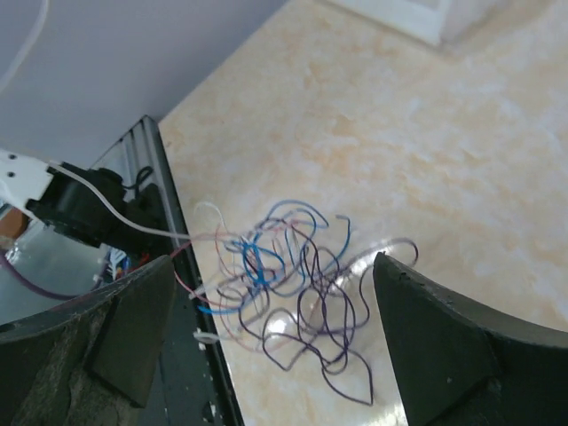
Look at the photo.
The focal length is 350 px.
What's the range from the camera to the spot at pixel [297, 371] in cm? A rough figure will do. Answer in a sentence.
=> Looking through the camera, the spot at pixel [297, 371] is about 31 centimetres away.
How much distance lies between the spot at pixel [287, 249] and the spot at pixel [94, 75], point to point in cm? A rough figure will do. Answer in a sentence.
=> Taking depth into account, the spot at pixel [287, 249] and the spot at pixel [94, 75] are 50 centimetres apart.
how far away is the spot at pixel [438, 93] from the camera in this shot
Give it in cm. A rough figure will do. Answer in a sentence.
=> The spot at pixel [438, 93] lies at roughly 35 centimetres from the camera.
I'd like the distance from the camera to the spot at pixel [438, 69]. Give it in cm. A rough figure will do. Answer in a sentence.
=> The distance between the camera and the spot at pixel [438, 69] comes out to 37 centimetres.
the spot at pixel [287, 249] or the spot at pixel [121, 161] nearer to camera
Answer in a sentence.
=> Depth-wise, of the spot at pixel [287, 249] and the spot at pixel [121, 161], the nearer is the spot at pixel [287, 249].
